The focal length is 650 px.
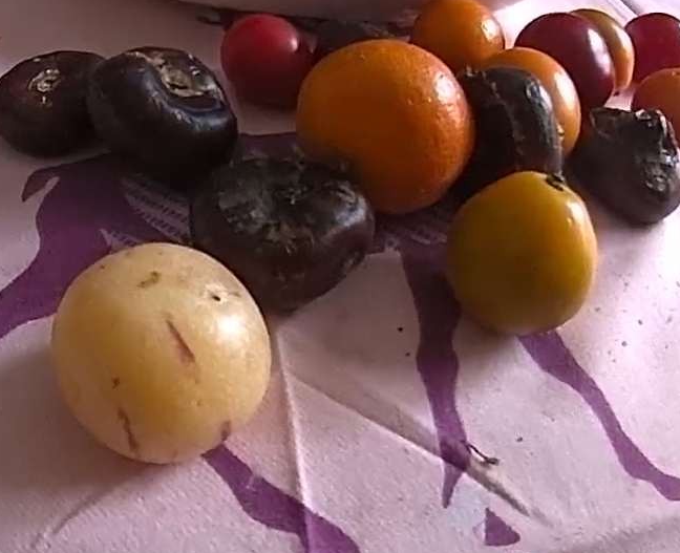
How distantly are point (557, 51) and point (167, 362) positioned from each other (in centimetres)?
18.3

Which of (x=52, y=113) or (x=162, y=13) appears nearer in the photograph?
(x=52, y=113)

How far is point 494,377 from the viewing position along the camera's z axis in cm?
14.8

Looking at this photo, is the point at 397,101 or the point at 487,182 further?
the point at 487,182

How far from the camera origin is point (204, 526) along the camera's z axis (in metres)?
0.112

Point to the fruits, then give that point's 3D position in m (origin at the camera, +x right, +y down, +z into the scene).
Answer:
(366, 156), at (0.007, -0.029, 0.155)

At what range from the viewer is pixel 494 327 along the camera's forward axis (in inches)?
5.86

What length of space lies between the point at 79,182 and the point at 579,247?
0.437 feet

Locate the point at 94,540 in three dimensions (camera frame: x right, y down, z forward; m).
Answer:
(-0.045, 0.048, 0.106)

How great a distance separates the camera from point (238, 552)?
0.110 m

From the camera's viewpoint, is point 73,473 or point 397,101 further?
point 397,101

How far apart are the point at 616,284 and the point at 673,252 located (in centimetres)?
3.8

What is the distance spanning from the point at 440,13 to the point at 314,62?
5.2cm

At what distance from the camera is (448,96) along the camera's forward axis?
0.155 m

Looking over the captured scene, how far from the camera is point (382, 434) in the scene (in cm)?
13.2

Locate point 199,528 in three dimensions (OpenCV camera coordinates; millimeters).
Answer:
(-25, 47, 112)

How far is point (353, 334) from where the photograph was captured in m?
0.149

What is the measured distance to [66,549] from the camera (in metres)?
0.104
